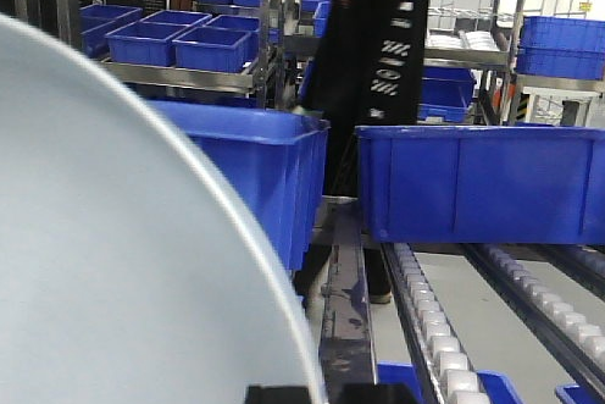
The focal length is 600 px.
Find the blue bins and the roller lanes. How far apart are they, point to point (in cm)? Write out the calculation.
Blue bins: pixel (517, 180), depth ~ 90.4 cm
Roller lanes: pixel (456, 380), depth ~ 43.4 cm
Difference across the image ~ 28.5 cm
Depth difference = 90.4 - 43.4 = 47.0 cm
Distance = sqrt(difference across the image**2 + depth difference**2) = sqrt(28.5**2 + 47.0**2) = 55.0 cm
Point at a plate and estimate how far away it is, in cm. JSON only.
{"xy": [92, 331], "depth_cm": 16.1}
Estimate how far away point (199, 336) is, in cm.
14.8
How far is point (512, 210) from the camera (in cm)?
91.9
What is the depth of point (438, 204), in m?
0.924
